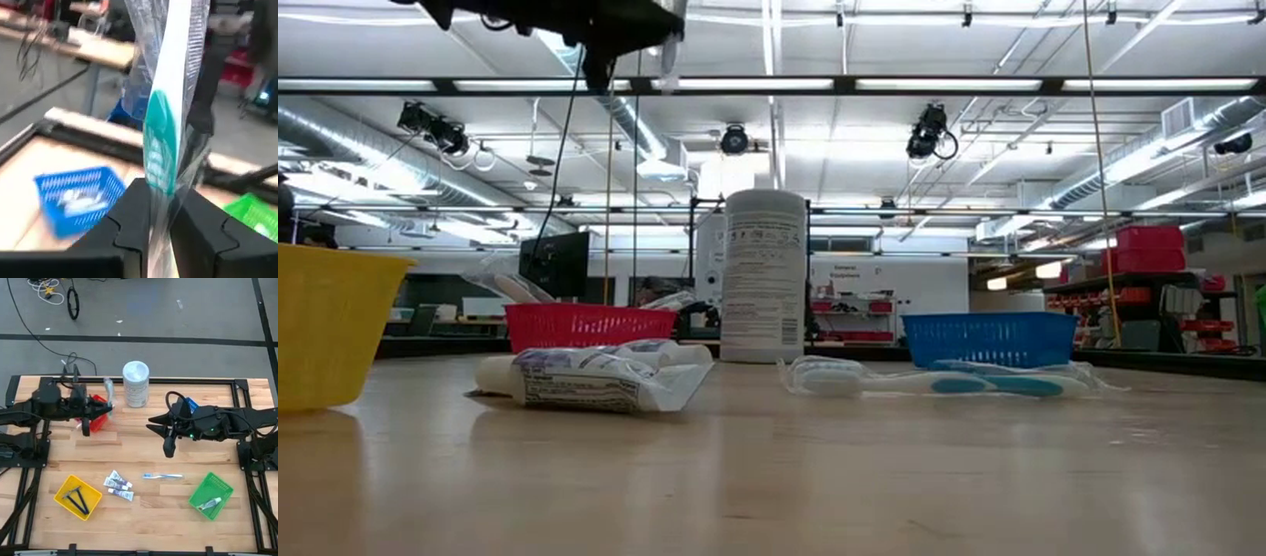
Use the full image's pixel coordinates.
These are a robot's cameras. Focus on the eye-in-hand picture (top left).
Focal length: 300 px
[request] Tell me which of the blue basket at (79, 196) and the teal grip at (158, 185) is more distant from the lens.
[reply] The blue basket, by depth.
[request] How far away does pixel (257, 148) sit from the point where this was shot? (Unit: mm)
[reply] I'd estimate 3180 mm.
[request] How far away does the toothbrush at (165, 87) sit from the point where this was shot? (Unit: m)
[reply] The depth is 0.087 m.
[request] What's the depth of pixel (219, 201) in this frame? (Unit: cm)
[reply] 67.2 cm or so.
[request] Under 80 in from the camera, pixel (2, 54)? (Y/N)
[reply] N
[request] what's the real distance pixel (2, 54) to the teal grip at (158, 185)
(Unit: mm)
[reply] It's about 4529 mm.
